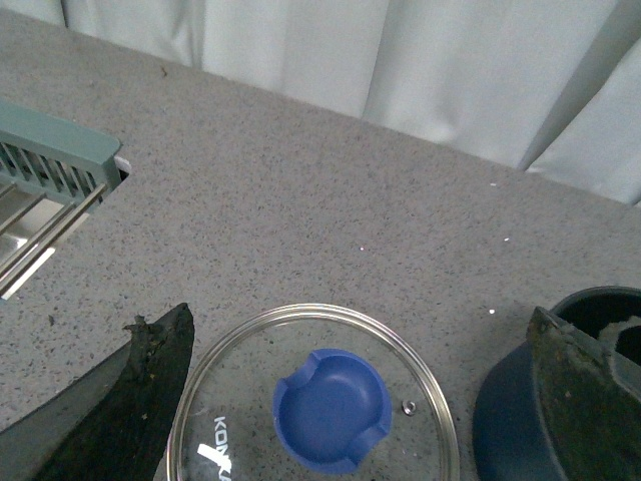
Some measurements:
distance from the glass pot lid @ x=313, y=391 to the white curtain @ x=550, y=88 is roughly 35 cm
